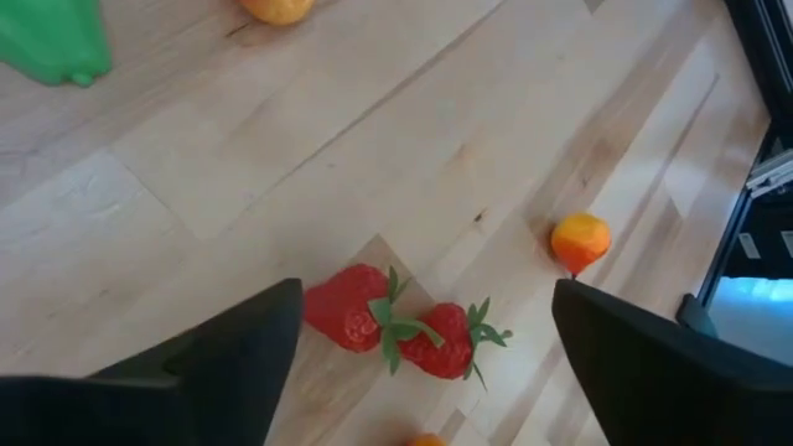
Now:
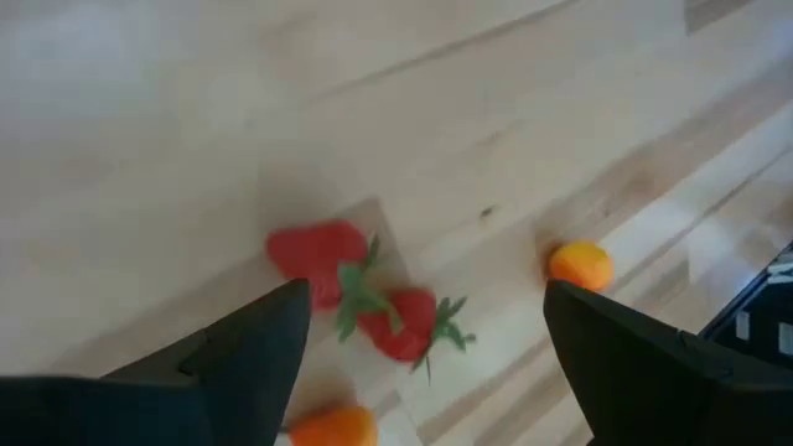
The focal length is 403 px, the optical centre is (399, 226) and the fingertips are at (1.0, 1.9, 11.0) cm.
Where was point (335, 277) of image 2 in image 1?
[368, 315]
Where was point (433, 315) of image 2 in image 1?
[465, 323]
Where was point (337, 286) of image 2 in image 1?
[373, 323]
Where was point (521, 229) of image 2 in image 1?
[514, 222]
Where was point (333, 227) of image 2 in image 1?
[351, 272]
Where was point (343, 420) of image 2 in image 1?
out of view
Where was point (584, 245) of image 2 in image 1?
[576, 217]
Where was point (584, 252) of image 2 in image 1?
[578, 223]
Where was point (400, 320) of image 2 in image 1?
[438, 336]
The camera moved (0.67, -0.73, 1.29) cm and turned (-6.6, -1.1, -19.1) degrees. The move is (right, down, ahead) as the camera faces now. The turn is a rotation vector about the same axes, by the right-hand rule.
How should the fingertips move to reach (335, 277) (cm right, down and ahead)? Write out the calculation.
Match in image 1: (368, 315)
Lens distortion: small
Without the rotation = (368, 315) rotated by (6.6, 1.1, 19.1) degrees = (357, 255)
Shift in x = 357 - 335 = 22 px
Pixels from centre = 357 - 399 = -42 px
Depth = (focal length × move right - pixels from centre × move ahead) / shift = (403 × 0.67 - (-42) × 1.29) / 22 = (270.01 - (-54.18)) / 22 = 324.19 / 22 = 14.7 cm
Right of the camera = (x - centre x) × depth / focal length = (335 - 399) × 14.7 / 403 = -2.3 cm
Down from the camera = (y - centre y) × depth / focal length = (277 - 226) × 14.7 / 403 = 1.9 cm
From the fingertips = (right, down, depth) - fingertips = (-2.3, 1.9, 14.7) - (1.0, 1.9, 11.0) = (-3.3, 0.0, 3.7) cm
Is that point where the fingertips would close? no
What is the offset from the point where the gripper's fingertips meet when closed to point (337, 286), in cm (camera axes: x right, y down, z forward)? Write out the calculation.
Match in image 1: (373, 323)
Lens distortion: small
Without the rotation = (373, 323) rotated by (6.6, 1.1, 19.1) degrees = (359, 264)
Shift in x = 359 - 337 = 22 px
Pixels from centre = 359 - 399 = -40 px
Depth = (focal length × move right - pixels from centre × move ahead) / shift = (403 × 0.67 - (-40) × 1.29) / 22 = (270.01 - (-51.6)) / 22 = 321.61 / 22 = 14.6 cm
Right of the camera = (x - centre x) × depth / focal length = (337 - 399) × 14.6 / 403 = -2.2 cm
Down from the camera = (y - centre y) × depth / focal length = (286 - 226) × 14.6 / 403 = 2.2 cm
From the fingertips = (right, down, depth) - fingertips = (-2.2, 2.2, 14.6) - (1.0, 1.9, 11.0) = (-3.2, 0.3, 3.6) cm
Is that point where the fingertips would close? no
